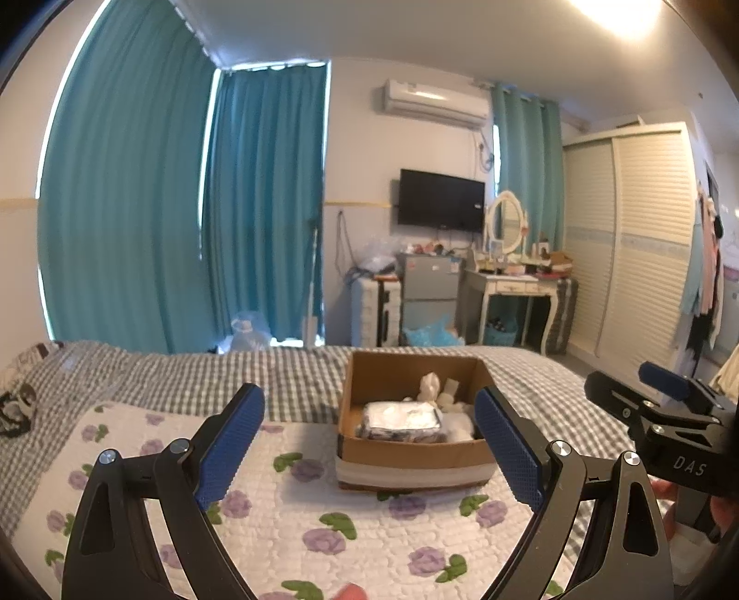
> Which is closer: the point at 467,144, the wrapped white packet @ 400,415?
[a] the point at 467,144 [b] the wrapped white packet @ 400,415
[b]
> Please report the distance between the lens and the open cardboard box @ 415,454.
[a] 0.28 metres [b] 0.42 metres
[a]
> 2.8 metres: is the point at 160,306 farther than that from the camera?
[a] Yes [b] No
[b]
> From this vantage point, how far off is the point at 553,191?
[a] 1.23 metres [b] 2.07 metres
[b]
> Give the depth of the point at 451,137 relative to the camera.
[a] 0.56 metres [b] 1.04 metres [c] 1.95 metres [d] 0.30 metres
[c]
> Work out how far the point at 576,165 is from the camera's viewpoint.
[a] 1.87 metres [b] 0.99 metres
[a]
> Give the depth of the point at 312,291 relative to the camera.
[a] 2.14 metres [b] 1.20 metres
[a]
